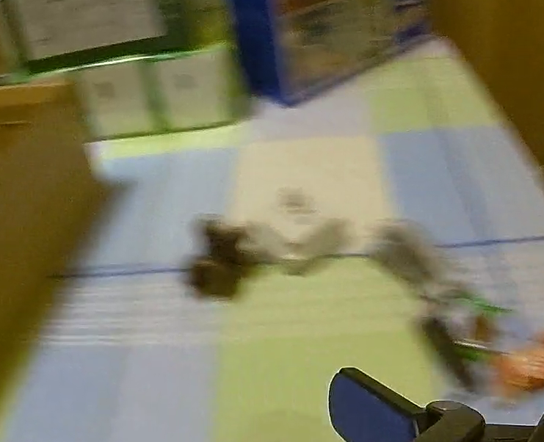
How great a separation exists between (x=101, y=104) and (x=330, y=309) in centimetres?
35.5

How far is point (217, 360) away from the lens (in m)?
0.377

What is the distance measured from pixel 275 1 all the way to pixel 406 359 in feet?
1.238

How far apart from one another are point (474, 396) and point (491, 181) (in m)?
0.233

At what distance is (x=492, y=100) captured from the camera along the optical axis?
86.5 cm

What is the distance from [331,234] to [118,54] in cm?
30.5

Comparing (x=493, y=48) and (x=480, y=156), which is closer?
(x=480, y=156)

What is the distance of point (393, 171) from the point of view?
52.1 centimetres

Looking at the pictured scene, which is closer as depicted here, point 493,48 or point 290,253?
point 290,253

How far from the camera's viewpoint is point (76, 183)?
478mm

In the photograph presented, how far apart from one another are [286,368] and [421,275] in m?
0.119

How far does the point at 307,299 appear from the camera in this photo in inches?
16.29

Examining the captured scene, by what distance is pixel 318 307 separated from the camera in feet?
1.338

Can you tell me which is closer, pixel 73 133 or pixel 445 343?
pixel 445 343

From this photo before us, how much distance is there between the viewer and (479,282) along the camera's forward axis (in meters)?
0.408

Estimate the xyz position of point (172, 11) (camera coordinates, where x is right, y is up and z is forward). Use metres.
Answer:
(-0.095, 0.216, 0.528)

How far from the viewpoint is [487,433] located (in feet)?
0.284

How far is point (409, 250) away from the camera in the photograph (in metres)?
0.411

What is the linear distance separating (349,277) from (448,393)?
0.412 ft

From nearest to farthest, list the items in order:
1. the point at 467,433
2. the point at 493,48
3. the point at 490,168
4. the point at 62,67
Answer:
1. the point at 467,433
2. the point at 490,168
3. the point at 62,67
4. the point at 493,48

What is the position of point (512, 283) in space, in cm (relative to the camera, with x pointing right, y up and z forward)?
(19.3, -4.6, 40.4)

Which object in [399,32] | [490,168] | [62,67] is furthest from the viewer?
[399,32]

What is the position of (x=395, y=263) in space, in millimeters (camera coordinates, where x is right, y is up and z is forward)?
(95, -32, 413)
